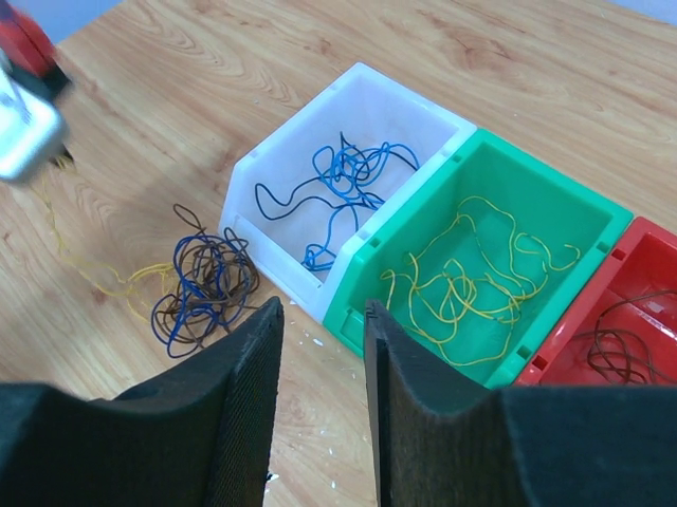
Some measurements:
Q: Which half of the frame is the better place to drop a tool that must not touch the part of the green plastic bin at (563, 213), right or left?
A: Left.
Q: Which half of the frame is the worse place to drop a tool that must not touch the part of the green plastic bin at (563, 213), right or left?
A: Right.
